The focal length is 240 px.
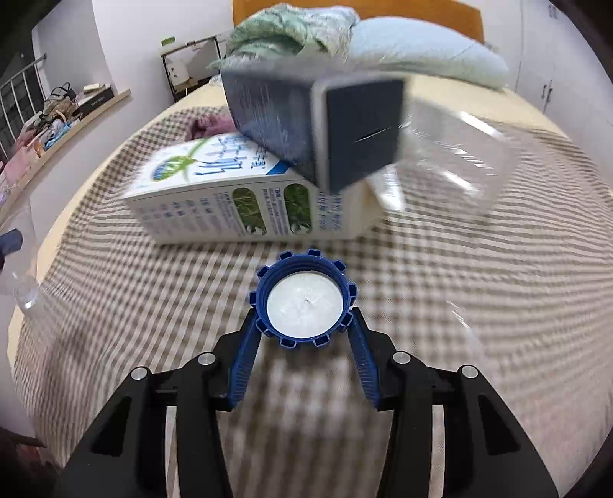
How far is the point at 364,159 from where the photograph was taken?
0.128m

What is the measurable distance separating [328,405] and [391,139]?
0.169 meters

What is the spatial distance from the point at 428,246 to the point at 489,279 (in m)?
0.068

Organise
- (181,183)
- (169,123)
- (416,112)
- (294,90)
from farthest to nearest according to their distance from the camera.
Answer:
(169,123) → (416,112) → (181,183) → (294,90)

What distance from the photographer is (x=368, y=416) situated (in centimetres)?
11.7

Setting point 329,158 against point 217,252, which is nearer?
point 329,158

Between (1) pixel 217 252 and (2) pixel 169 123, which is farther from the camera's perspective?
(2) pixel 169 123

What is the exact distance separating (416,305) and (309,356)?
0.086m

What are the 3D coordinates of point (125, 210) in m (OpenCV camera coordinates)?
(-0.272, -0.066, 0.278)

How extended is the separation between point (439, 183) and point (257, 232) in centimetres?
20.7

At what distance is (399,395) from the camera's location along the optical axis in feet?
0.203

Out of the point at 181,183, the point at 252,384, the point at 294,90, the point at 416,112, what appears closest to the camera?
the point at 294,90

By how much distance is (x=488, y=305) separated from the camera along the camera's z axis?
5.81 inches

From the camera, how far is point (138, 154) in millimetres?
366

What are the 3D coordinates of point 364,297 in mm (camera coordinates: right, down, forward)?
(44, 32, 167)

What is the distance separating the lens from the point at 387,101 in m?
0.104

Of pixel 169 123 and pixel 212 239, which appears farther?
pixel 169 123

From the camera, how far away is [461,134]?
0.558 ft

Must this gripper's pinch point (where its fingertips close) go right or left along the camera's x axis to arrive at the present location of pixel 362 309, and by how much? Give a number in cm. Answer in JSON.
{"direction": "right", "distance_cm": 4.0}

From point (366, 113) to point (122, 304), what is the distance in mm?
263

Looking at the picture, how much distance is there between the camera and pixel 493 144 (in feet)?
0.493

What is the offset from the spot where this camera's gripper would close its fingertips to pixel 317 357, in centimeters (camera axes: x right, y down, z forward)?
(0.7, 3.1, 1.5)

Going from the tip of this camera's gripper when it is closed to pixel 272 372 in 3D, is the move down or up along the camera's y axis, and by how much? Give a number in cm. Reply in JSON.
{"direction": "down", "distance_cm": 4.1}

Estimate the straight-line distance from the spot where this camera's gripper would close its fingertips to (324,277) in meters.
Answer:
0.027

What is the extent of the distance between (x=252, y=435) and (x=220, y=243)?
163 millimetres

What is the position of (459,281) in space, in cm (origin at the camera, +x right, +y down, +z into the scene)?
(12.9, 2.2, 16.5)

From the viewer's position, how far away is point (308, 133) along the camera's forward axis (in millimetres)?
111
